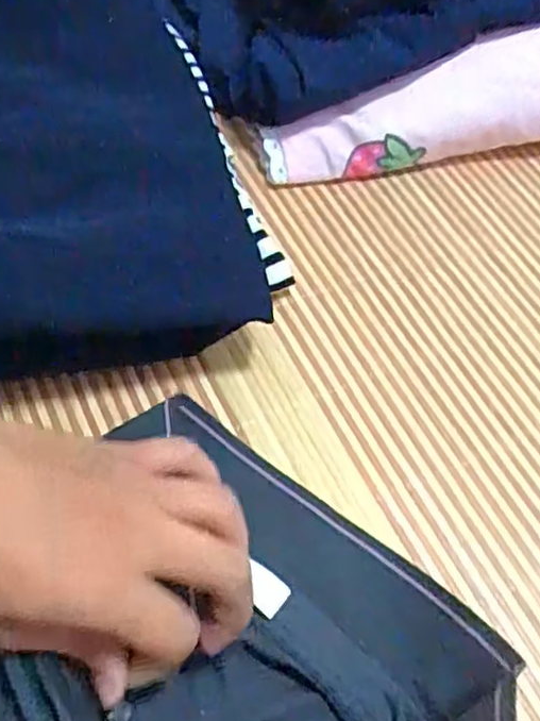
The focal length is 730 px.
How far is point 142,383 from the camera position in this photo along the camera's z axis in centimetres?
38.6

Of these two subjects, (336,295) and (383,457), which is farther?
(336,295)

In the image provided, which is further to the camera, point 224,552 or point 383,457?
point 383,457

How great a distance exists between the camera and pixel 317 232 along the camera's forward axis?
0.45 metres

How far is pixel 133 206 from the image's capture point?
782 millimetres

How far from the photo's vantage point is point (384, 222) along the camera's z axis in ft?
1.54

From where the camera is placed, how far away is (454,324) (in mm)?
435

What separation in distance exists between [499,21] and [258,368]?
27.8 cm

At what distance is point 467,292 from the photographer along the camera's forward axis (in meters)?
0.45

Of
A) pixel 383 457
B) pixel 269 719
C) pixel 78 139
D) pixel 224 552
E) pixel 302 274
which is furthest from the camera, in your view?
pixel 78 139

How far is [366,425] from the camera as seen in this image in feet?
1.29

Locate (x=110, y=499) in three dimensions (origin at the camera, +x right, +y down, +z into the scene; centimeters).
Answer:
(-5.8, 5.0, 26.0)

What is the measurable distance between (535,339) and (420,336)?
0.07 meters

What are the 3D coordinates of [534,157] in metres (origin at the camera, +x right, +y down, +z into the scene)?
(0.183, -0.141, 0.510)

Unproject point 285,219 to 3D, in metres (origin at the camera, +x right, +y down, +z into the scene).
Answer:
(0.009, -0.087, 0.449)

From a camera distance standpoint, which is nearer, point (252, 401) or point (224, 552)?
point (224, 552)

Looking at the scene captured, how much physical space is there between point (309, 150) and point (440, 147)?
0.09 meters

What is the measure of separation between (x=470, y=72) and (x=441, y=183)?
0.07 meters

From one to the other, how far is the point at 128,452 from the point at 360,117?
0.918ft

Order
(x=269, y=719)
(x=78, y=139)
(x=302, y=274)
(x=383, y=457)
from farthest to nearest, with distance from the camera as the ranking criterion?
(x=78, y=139)
(x=302, y=274)
(x=383, y=457)
(x=269, y=719)

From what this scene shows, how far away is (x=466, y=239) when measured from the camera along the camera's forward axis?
1.554 feet

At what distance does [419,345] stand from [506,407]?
0.06 metres

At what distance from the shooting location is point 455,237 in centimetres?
47.3
